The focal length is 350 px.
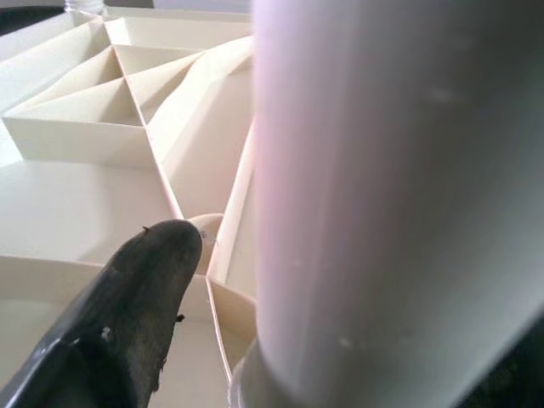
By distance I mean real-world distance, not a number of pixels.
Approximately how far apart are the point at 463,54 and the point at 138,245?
71 millimetres

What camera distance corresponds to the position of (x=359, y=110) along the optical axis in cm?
7.6

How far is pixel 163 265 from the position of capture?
71mm

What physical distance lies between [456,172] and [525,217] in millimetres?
14

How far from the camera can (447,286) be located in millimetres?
60

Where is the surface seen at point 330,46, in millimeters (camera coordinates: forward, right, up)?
(89, 15, 40)

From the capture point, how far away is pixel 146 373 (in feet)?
0.226

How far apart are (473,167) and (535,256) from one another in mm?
19

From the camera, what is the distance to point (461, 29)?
0.200 ft

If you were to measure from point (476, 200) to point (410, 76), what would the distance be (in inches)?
1.03

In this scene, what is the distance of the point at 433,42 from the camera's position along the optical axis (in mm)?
64

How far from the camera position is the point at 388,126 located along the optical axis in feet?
0.224

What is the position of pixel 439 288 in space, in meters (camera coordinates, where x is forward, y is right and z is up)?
(0.060, 0.030, -0.016)

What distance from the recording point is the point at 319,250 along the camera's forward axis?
0.077 metres

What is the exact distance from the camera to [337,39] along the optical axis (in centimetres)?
8.6

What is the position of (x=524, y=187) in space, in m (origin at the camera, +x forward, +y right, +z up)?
(0.060, 0.045, 0.002)
